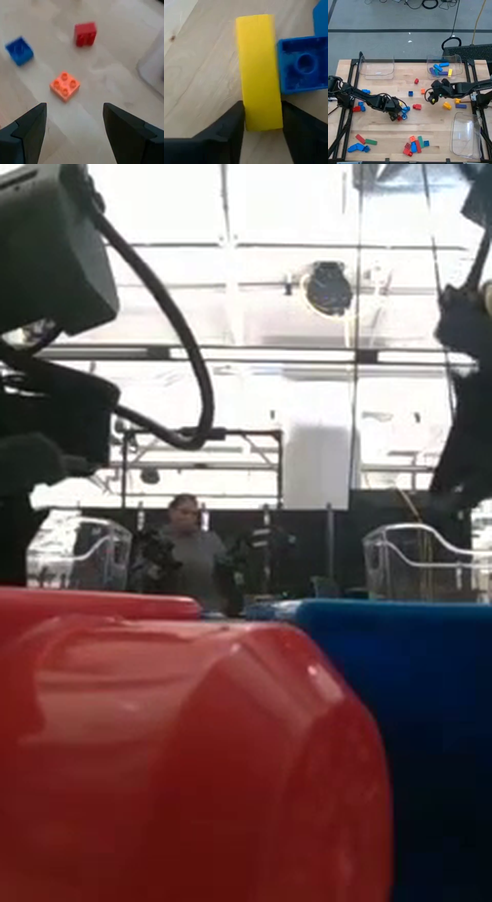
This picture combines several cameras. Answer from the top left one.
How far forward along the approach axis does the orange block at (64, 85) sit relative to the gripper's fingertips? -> 96 mm.
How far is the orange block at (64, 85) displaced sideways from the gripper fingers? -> 5 mm left.
